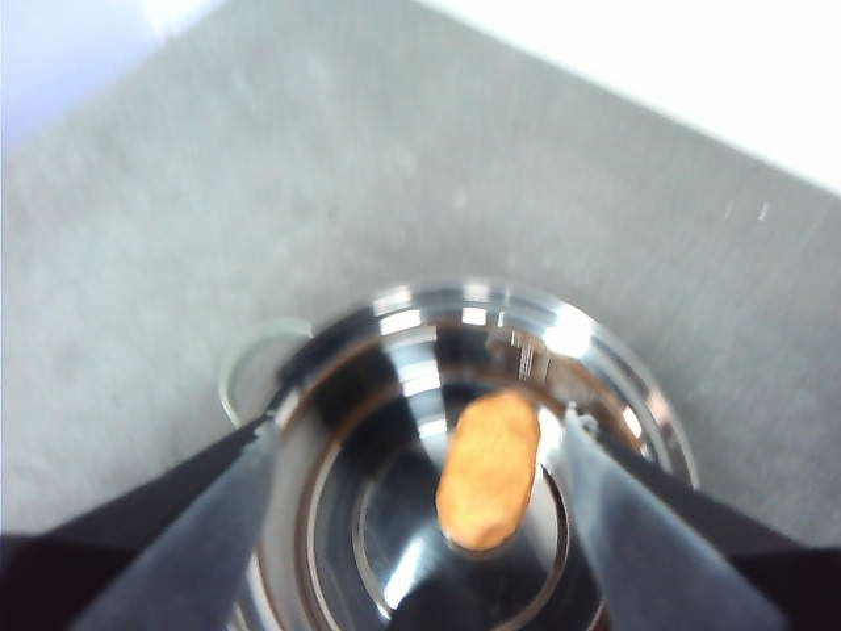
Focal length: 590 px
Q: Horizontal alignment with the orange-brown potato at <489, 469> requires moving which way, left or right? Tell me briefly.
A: Right, that's it.
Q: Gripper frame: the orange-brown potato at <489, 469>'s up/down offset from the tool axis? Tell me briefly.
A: Target offset 122 mm down.
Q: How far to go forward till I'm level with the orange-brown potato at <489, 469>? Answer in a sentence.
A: That'd be 152 mm.
